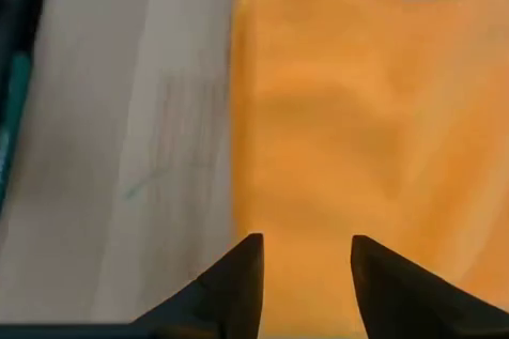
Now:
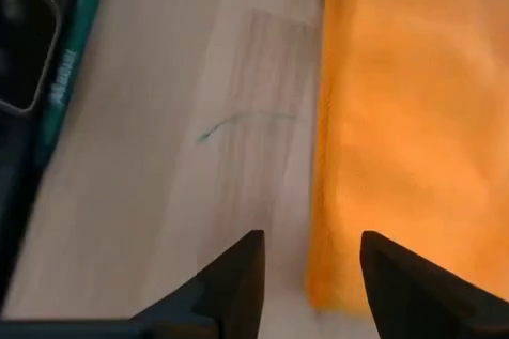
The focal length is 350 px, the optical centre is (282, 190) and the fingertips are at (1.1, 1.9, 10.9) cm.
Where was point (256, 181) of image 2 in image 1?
[182, 223]
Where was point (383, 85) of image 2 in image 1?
[290, 130]
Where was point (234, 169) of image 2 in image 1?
[162, 216]
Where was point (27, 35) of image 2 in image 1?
out of view
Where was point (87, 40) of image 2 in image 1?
[20, 119]
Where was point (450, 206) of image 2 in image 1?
[364, 229]
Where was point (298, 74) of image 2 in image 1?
[214, 127]
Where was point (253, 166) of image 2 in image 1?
[179, 211]
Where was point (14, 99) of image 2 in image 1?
out of view
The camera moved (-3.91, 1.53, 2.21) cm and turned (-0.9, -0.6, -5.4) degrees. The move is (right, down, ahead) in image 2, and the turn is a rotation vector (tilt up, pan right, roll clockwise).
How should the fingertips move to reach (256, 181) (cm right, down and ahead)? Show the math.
Same point in image 1: (182, 223)
Lens distortion: small
With the camera's turn undone = (182, 223) rotated by (0.9, 0.6, 5.4) degrees = (184, 208)
Parallax in x = 184 - 256 = -72 px
Pixels from centre = 184 - 282 = -98 px
Depth = (focal length · move right - pixels from centre · move ahead) / parallax = (350 · (-3.91) - (-98) · 2.21) / (-72) = (-1368.5 - (-216.58)) / (-72) = -1151.92 / (-72) = 16.0 cm
Right of the camera = (x - centre x) · depth / focal length = (256 - 282) · 16.0 / 350 = -1.2 cm
Down from the camera = (y - centre y) · depth / focal length = (181 - 190) · 16.0 / 350 = -0.4 cm
From the fingertips = (right, down, depth) - fingertips = (-1.2, -0.4, 16.0) - (1.1, 1.9, 10.9) = (-2.3, -2.3, 5.1) cm
Between the fingers? no
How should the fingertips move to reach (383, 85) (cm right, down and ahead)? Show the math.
Same point in image 1: (290, 130)
Lens distortion: small
With the camera's turn undone = (290, 130) rotated by (0.9, 0.6, 5.4) degrees = (300, 126)
Parallax in x = 300 - 383 = -83 px
Pixels from centre = 300 - 282 = 18 px
Depth = (focal length · move right - pixels from centre · move ahead) / parallax = (350 · (-3.91) - 18 · 2.21) / (-83) = (-1368.5 - 39.78) / (-83) = -1408.28 / (-83) = 17.0 cm
Right of the camera = (x - centre x) · depth / focal length = (383 - 282) · 17.0 / 350 = 4.9 cm
Down from the camera = (y - centre y) · depth / focal length = (85 - 190) · 17.0 / 350 = -5.1 cm
From the fingertips = (right, down, depth) - fingertips = (4.9, -5.1, 17.0) - (1.1, 1.9, 10.9) = (3.8, -7.0, 6.1) cm
Between the fingers? no
